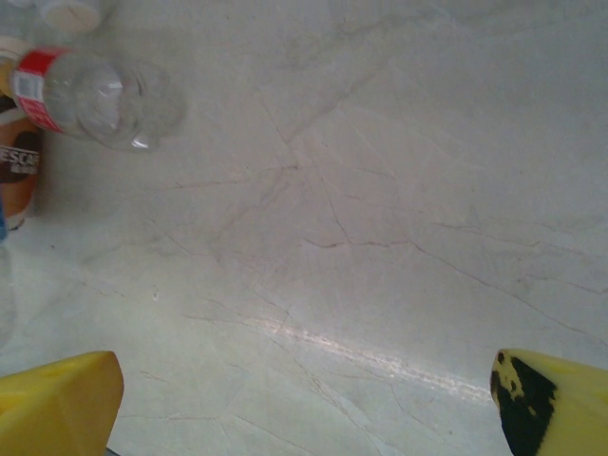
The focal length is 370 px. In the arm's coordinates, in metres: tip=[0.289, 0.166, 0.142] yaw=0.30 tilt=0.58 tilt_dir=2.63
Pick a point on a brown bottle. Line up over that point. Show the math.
Brown bottle: pixel (19, 165)
Where the gripper would land: (399, 278)
Error right in the picture ≈ -0.319 m
Error up in the picture ≈ 0.083 m
Picture right, in the arm's axes = (cos(yaw), sin(yaw)) = (cos(0.30), sin(0.30)) = (0.955, 0.296)
Picture up, in the arm's axes = (-sin(yaw), cos(yaw)) = (-0.296, 0.955)
Move = error right × picture right + error up × picture up = -0.319 × (0.955, 0.296) + 0.083 × (-0.296, 0.955) = (-0.329, -0.015) m
Goal = tip + move = (0.289, 0.166) + (-0.329, -0.015) = (-0.040, 0.151) m
Length of the move = √((-0.329)² + (-0.015)²) = 0.329 m
Lined up before the move (within 0.02 m)? 0.329 ≥ 0.02, so no
